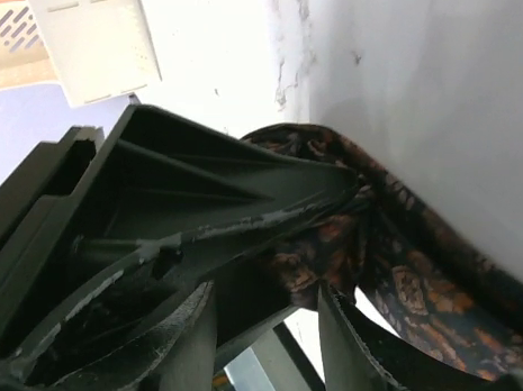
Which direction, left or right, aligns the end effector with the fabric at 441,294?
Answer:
right
